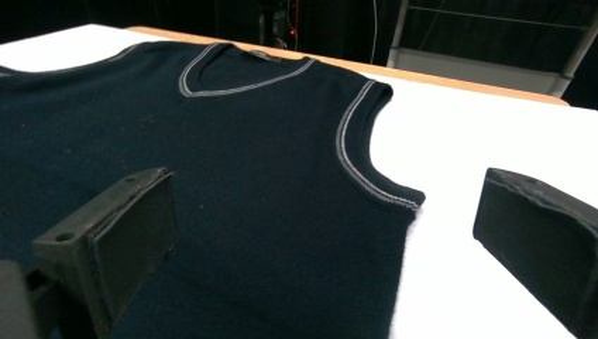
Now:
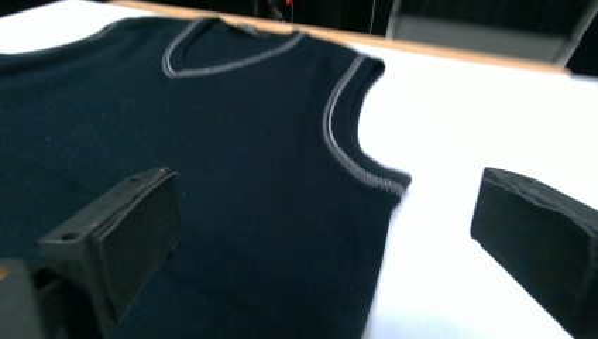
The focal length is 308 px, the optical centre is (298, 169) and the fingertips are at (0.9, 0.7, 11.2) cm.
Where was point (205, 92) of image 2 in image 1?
[221, 111]
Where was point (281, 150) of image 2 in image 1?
[296, 167]
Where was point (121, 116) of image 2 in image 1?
[140, 132]
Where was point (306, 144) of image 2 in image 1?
[321, 162]
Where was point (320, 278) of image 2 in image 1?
[340, 290]
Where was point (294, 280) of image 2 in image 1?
[314, 291]
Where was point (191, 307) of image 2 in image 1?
[212, 316]
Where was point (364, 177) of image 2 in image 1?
[379, 194]
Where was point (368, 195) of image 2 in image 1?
[384, 212]
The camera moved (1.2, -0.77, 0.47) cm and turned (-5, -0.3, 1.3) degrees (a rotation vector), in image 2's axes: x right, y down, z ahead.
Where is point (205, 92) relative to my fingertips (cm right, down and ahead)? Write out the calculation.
Match in image 1: (221, 111)
Lens distortion: small
Without the rotation = (221, 111) rotated by (5, 0.3, -1.3) degrees = (220, 85)
Parallax in x = 220 − 205 = 15 px
Pixels from centre = 220 − 298 = -78 px
Depth = (focal length × move right − pixels from centre × move ahead) / parallax = (308 × 1.2 − (-78) × 0.47) / 15 = (369.6 − (-36.66)) / 15 = 406.26 / 15 = 27.1 cm
Right of the camera = (x − centre x) × depth / focal length = (205 − 298) × 27.1 / 308 = -8.2 cm
Down from the camera = (y − centre y) × depth / focal length = (92 − 169) × 27.1 / 308 = -6.8 cm
From the fingertips = (right, down, depth) − fingertips = (-8.2, -6.8, 27.1) − (0.9, 0.7, 11.2) = (-9.1, -7.5, 15.9) cm
Between the fingers? no
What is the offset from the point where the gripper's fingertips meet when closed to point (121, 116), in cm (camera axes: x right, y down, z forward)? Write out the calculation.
Match in image 1: (140, 132)
Lens distortion: small
Without the rotation = (140, 132) rotated by (5, 0.3, -1.3) degrees = (139, 108)
Parallax in x = 139 − 121 = 18 px
Pixels from centre = 139 − 298 = -159 px
Depth = (focal length × move right − pixels from centre × move ahead) / parallax = (308 × 1.2 − (-159) × 0.47) / 18 = (369.6 − (-74.73)) / 18 = 444.33 / 18 = 24.7 cm
Right of the camera = (x − centre x) × depth / focal length = (121 − 298) × 24.7 / 308 = -14.2 cm
Down from the camera = (y − centre y) × depth / focal length = (116 − 169) × 24.7 / 308 = -4.3 cm
From the fingertips = (right, down, depth) − fingertips = (-14.2, -4.3, 24.7) − (0.9, 0.7, 11.2) = (-15.1, -5.0, 13.5) cm
Between the fingers? no
